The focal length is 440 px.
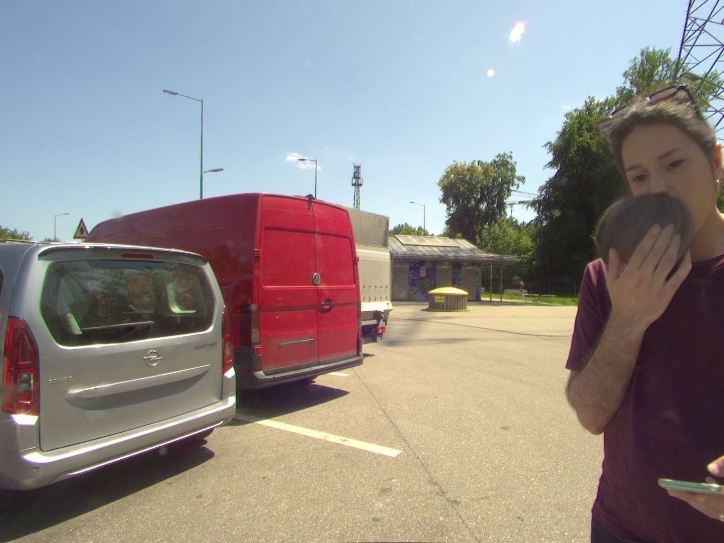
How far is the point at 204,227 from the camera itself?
5628mm

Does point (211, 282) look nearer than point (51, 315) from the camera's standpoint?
No

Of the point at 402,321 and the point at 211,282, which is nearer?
the point at 211,282

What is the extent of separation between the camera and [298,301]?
5.32m

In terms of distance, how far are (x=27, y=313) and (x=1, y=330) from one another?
158mm

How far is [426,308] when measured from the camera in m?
22.2

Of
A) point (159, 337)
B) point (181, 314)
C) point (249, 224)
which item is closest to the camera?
point (159, 337)

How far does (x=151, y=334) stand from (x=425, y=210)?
6098 cm

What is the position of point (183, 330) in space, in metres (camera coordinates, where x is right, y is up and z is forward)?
(-1.42, -0.45, 3.63)

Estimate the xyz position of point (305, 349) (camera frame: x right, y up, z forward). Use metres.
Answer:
(-0.68, -0.91, 5.43)

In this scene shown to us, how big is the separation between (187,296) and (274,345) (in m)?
1.49

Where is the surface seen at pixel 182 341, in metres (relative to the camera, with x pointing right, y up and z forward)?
(-1.42, -0.54, 3.62)

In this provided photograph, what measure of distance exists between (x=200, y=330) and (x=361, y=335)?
2806 millimetres

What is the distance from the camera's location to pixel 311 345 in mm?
5485

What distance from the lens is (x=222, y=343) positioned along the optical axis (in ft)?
12.9

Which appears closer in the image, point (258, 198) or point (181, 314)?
point (181, 314)

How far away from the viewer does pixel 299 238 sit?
5429mm

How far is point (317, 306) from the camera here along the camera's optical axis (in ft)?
18.2

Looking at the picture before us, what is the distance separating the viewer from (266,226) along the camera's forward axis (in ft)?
16.7

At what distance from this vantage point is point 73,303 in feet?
10.9

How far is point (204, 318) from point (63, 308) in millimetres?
1046

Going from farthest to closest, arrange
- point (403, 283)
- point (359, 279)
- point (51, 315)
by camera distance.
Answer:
point (403, 283) > point (359, 279) > point (51, 315)

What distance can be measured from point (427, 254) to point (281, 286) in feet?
76.9
